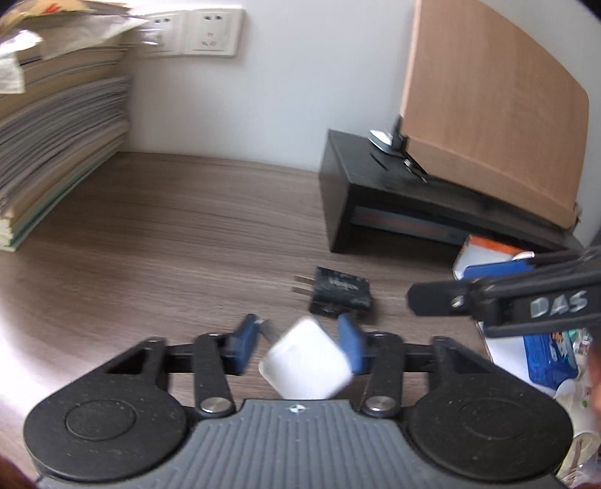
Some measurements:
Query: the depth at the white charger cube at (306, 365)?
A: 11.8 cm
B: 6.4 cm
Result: A
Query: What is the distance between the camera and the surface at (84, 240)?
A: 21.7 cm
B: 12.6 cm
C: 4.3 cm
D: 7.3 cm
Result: A
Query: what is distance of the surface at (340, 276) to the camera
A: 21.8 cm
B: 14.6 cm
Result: A
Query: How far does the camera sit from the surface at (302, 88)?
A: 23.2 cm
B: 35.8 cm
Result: B
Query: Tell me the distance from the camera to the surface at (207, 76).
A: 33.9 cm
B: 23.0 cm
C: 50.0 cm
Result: A
